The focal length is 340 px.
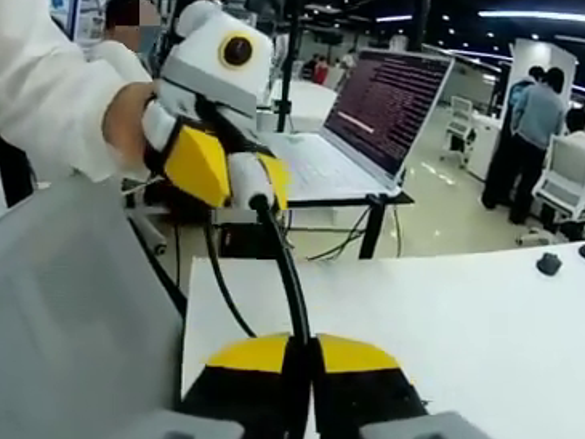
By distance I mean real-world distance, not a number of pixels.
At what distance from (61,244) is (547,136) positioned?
3.19 meters

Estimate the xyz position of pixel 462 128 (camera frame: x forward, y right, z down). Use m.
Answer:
(4.098, 2.326, -1.205)

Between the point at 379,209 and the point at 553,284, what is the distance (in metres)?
0.47

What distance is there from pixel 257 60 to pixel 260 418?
0.23m

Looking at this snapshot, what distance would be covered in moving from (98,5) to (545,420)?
3324 millimetres

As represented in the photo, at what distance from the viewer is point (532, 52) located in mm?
4378

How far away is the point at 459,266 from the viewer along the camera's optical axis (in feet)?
2.12

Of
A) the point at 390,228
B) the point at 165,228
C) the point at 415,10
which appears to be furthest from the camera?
the point at 390,228

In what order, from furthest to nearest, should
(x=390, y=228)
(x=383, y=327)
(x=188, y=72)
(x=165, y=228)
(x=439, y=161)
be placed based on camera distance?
1. (x=439, y=161)
2. (x=390, y=228)
3. (x=165, y=228)
4. (x=383, y=327)
5. (x=188, y=72)

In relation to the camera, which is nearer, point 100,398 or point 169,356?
point 100,398

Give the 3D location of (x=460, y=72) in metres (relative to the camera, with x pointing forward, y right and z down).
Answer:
(4.982, 2.942, -2.516)

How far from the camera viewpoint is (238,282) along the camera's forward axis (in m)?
0.53

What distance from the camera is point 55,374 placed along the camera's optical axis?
0.653 feet

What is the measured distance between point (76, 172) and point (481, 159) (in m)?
4.33

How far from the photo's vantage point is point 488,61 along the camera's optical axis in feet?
15.87

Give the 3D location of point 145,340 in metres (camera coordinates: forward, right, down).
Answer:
(0.339, -0.165, 0.139)

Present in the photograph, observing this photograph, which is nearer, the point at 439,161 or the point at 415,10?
the point at 415,10

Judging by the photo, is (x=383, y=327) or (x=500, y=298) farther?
(x=500, y=298)

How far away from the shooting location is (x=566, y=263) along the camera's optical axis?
2.261ft

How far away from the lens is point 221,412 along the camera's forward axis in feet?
0.22

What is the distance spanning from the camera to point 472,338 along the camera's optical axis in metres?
0.46

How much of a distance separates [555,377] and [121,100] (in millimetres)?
672

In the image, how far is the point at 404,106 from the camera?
0.55m
